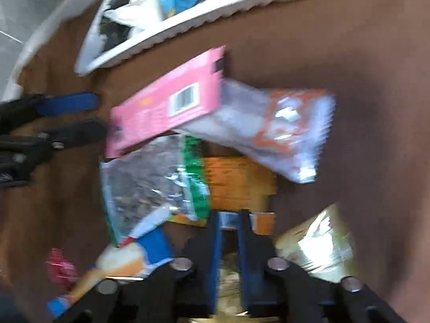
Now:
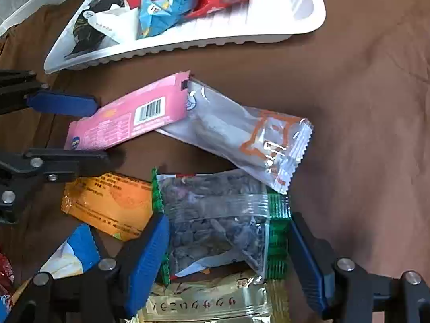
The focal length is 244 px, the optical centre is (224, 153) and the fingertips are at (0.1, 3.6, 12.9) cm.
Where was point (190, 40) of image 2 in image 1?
[215, 9]
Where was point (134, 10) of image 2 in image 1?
out of view
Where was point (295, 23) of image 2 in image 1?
out of view
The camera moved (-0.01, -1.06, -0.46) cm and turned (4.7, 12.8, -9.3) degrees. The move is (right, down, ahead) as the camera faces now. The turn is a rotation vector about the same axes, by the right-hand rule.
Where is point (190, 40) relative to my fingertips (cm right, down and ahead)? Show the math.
Same point in image 1: (215, 9)
Lens distortion: too large to triangulate
Depth by eye ≈ 15.0 cm
Right of the camera ≈ -2.3 cm
Down from the camera ≈ -7.6 cm
From the fingertips = (right, down, depth) - fingertips = (-2.3, -7.6, 15.0) - (0.1, 3.6, 12.9) = (-2.4, -11.2, 2.1) cm
Between the fingers? no
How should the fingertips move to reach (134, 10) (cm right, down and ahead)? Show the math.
Same point in image 1: out of view, so can't triangulate
Depth by eye ≈ 19.0 cm
Right of the camera ≈ -8.6 cm
Down from the camera ≈ -13.6 cm
From the fingertips = (right, down, depth) - fingertips = (-8.6, -13.6, 19.0) - (0.1, 3.6, 12.9) = (-8.7, -17.2, 6.1) cm
Between the fingers? no
